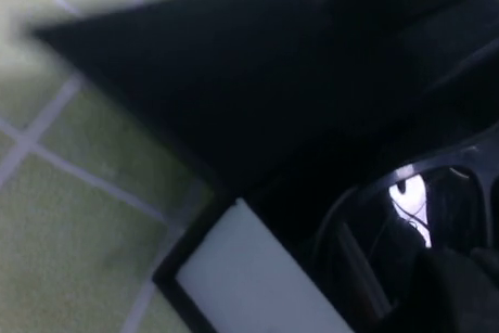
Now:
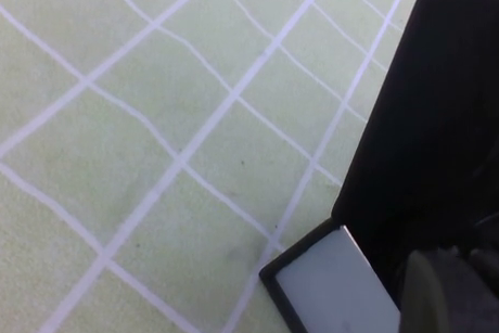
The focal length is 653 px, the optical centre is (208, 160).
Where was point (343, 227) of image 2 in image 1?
[240, 200]
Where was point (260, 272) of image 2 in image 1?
[154, 276]
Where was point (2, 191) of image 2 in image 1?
out of view
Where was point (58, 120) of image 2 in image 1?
out of view
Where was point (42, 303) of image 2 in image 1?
out of view
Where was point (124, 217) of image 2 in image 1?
out of view
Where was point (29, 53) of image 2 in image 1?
out of view
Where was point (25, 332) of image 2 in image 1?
out of view
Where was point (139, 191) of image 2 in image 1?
out of view
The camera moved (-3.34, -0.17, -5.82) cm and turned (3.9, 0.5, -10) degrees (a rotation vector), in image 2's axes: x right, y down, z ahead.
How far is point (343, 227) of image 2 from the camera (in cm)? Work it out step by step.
Same point in image 1: (240, 200)
Lens distortion: small
Corrected for the turn = (240, 200) rotated by (-3.9, -0.5, 10) degrees = (223, 249)
Parallax in x = 223 − 343 = -120 px
Pixels from centre = 223 − 208 = 15 px
Depth = (focal length × move right − pixels from centre × move ahead) ÷ parallax = (653 × (-3.34) − 15 × (-5.82)) ÷ (-120) = (-2181.02 − (-87.3)) ÷ (-120) = -2093.72 ÷ (-120) = 17.4 cm
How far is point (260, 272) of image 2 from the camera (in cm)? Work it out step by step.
Same point in image 1: (154, 276)
Lens distortion: small
Corrected for the turn = (154, 276) rotated by (-3.9, -0.5, 10) degrees = (124, 310)
Parallax in x = 124 − 260 = -136 px
Pixels from centre = 124 − 208 = -84 px
Depth = (focal length × move right − pixels from centre × move ahead) ÷ parallax = (653 × (-3.34) − (-84) × (-5.82)) ÷ (-136) = (-2181.02 − 488.88) ÷ (-136) = -2669.9 ÷ (-136) = 19.6 cm
